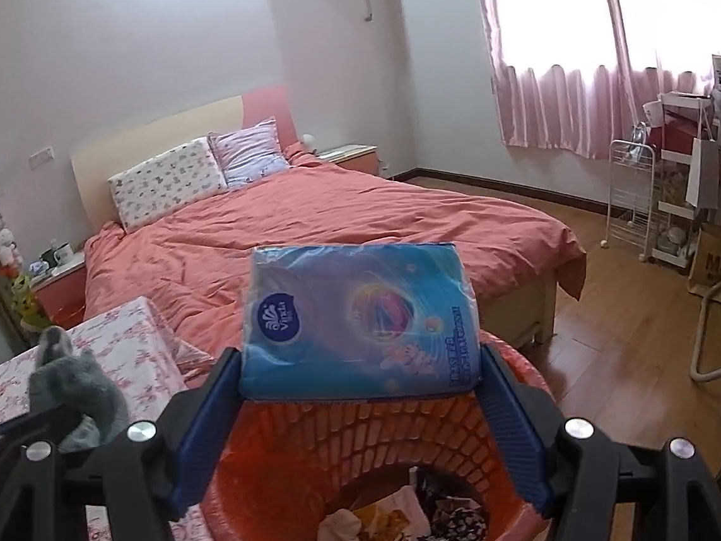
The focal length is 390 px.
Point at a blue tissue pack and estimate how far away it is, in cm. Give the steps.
Location: (358, 320)
Opposite edges: (244, 324), (478, 319)
Apparent span = sqrt((478 - 244)^2 + (324 - 319)^2) = 234 px
True span: about 7.3 cm
Distance = focal length * true span / apparent span = 390 * 7.3 / 234 = 12.2 cm
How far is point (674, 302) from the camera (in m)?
1.247
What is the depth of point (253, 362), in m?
0.109
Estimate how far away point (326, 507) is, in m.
0.407
